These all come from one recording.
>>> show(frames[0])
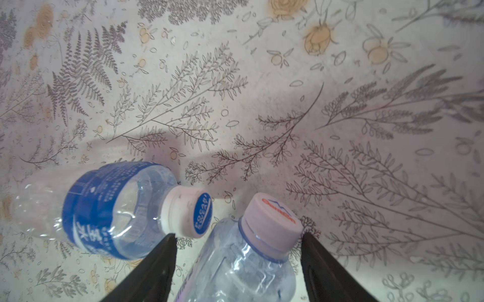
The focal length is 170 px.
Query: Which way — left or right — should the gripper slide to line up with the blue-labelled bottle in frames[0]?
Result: left
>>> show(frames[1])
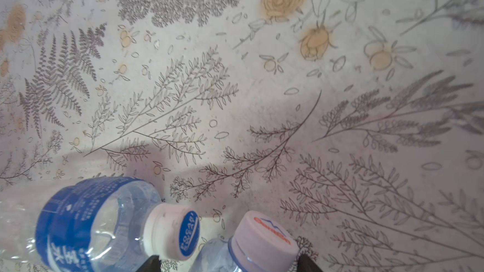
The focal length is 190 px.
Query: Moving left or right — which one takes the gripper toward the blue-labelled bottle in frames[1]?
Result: left
